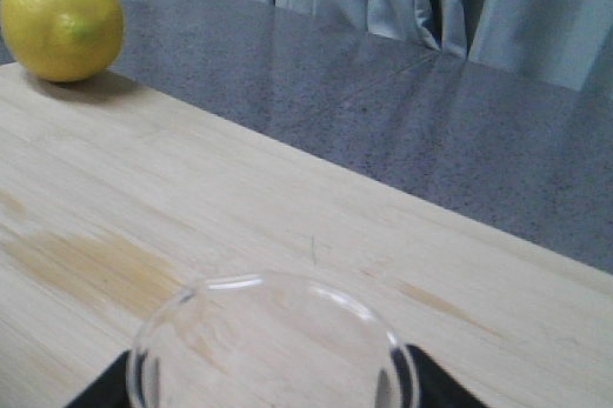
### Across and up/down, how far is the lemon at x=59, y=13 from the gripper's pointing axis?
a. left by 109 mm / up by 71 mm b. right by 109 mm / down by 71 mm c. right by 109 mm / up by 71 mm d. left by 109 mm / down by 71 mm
a. left by 109 mm / up by 71 mm

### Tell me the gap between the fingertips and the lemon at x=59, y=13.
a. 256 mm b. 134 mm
a. 256 mm

